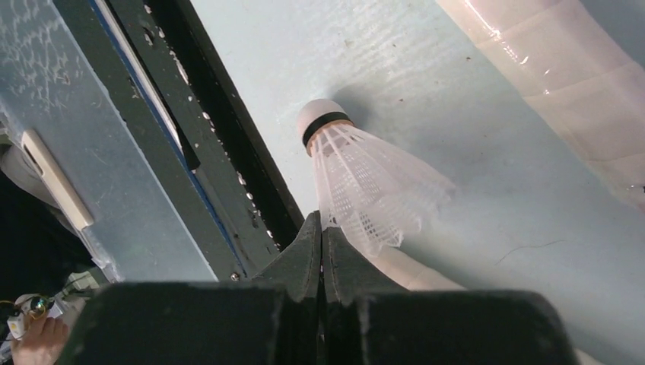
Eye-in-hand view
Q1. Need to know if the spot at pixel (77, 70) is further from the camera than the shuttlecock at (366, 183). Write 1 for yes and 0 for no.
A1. 1

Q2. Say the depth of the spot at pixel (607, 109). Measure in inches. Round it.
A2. 4 inches

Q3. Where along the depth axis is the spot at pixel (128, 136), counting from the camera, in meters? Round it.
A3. 0.32 meters

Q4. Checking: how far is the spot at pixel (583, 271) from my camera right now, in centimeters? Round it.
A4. 14 centimeters

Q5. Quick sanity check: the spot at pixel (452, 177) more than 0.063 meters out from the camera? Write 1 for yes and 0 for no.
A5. 1

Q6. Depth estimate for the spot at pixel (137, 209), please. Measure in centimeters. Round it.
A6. 39 centimeters

